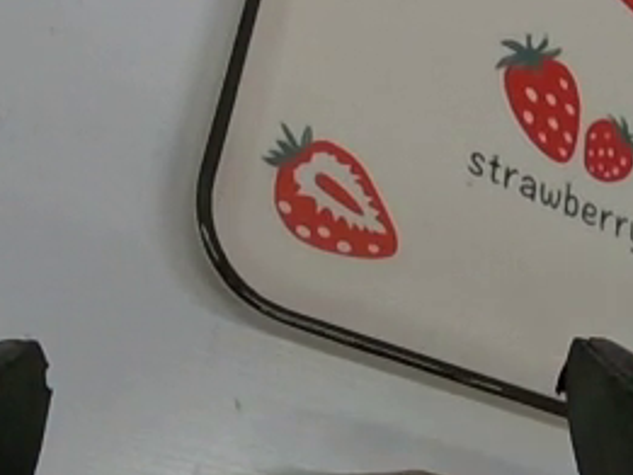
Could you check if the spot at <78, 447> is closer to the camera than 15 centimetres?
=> Nope
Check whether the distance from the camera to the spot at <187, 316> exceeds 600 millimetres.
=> Nope
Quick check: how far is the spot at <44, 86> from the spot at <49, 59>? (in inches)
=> 0.4 inches
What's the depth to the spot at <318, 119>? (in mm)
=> 394 millimetres
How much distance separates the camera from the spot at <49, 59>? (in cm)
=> 35.1 centimetres
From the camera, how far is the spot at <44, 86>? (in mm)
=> 348 millimetres
